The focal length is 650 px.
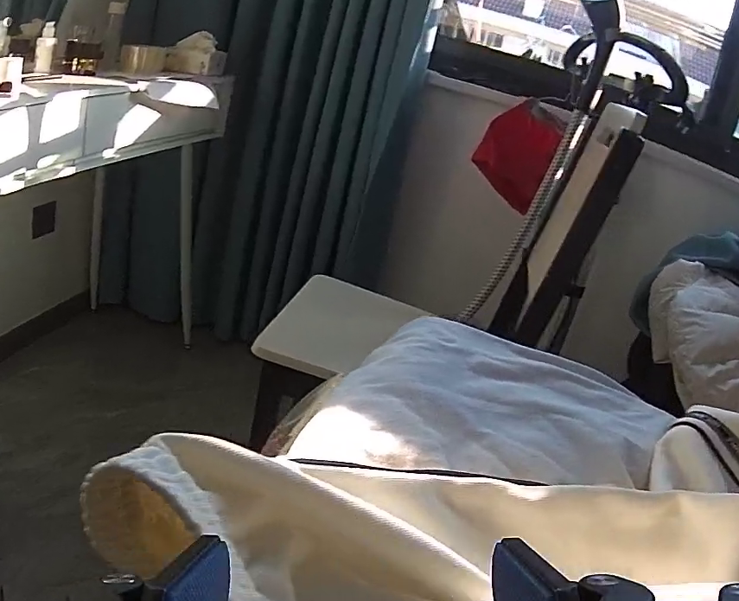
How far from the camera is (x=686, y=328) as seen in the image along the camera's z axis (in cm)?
111.7

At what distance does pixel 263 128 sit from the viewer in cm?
165.7

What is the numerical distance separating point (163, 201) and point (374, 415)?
142.6 cm

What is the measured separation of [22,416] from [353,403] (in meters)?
1.195

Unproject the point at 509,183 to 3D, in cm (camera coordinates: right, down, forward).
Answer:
(30.9, -26.4, 140.0)

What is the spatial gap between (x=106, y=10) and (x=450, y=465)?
59.36 inches

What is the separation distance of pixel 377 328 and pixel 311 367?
7.98 inches

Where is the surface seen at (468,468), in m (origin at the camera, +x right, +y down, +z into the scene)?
(0.075, 0.125, 0.471)

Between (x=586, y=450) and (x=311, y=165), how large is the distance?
1.256m

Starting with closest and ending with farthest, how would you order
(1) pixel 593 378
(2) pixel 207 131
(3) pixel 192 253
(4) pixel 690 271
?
(1) pixel 593 378 < (4) pixel 690 271 < (2) pixel 207 131 < (3) pixel 192 253

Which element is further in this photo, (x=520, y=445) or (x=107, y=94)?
(x=107, y=94)

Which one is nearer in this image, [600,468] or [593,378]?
[600,468]

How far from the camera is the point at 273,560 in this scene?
305 mm

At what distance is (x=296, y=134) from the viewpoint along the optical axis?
1656mm

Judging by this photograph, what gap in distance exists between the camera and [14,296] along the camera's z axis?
154.9 cm

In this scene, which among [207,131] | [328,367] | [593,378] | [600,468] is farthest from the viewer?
[207,131]

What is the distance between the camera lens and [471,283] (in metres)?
1.703

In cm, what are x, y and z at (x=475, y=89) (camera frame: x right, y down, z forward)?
(26.2, -53.2, 154.0)

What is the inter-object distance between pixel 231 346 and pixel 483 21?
116.5 cm

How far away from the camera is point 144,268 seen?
185.1cm

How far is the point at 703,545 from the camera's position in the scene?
350 millimetres

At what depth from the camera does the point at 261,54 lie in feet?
5.278

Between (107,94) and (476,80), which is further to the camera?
(476,80)
